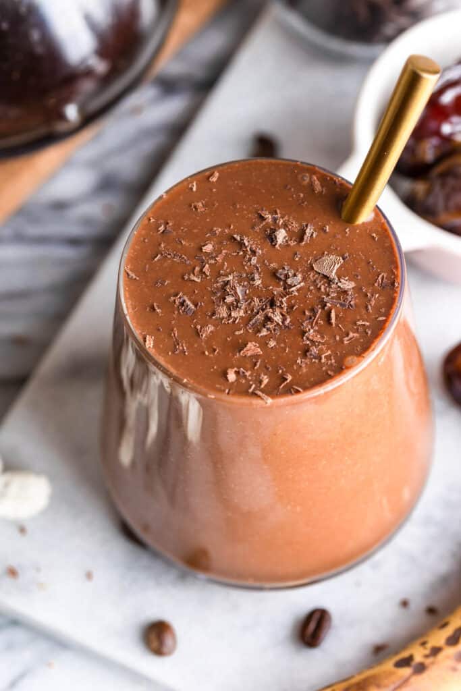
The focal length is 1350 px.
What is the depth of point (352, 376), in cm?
34.2
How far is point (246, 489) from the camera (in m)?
0.36
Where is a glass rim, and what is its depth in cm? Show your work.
Location: (282, 397)
Edge pixels: (116, 295), (394, 328)
Size in the image = √((394 - 116)² + (328 - 295)²) = 280 px
Real size ≈ 7.1 cm
Distance = focal length · real size / size in the image = 1350 · 7.1 / 280 = 34.2 cm
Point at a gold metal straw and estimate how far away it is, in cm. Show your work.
Location: (392, 135)
Edge pixels: (350, 223), (428, 58)
Size in the image = √((428 - 350)² + (223 - 58)²) = 183 px
Real size ≈ 4.6 cm
Distance = focal length · real size / size in the image = 1350 · 4.6 / 183 = 33.9 cm
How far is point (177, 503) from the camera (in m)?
0.38
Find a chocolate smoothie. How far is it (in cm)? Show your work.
Location: (262, 377)
Edge pixels: (255, 160), (276, 584)
Size in the image = √((276 - 255)² + (584 - 160)²) = 425 px
Real size ≈ 11.3 cm
Distance = focal length · real size / size in the image = 1350 · 11.3 / 425 = 35.9 cm
